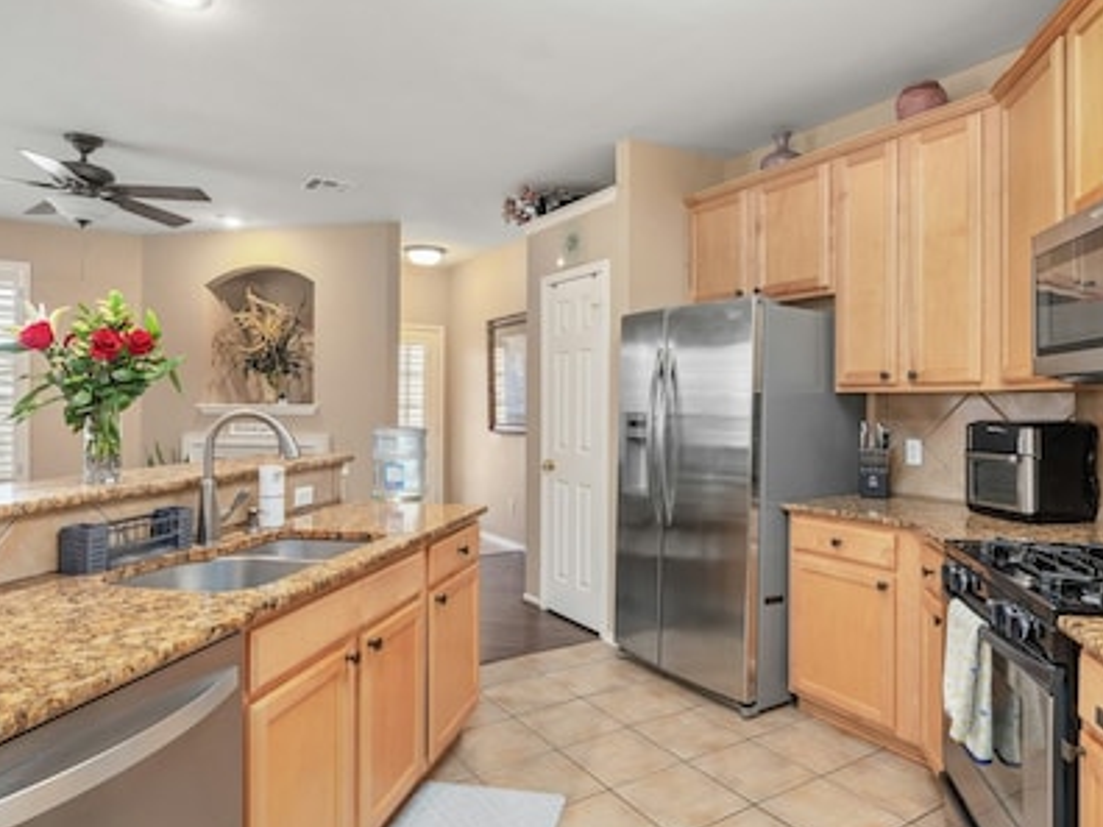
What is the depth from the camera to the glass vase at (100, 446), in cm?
209.6
